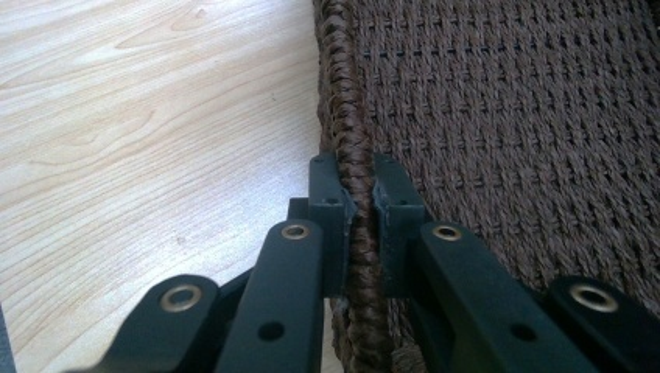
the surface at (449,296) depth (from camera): 0.064 meters
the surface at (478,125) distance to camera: 0.225 meters
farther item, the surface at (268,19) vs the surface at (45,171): the surface at (268,19)
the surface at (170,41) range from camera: 0.233 meters
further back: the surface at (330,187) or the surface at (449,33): the surface at (449,33)
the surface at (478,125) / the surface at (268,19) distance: 0.165 meters
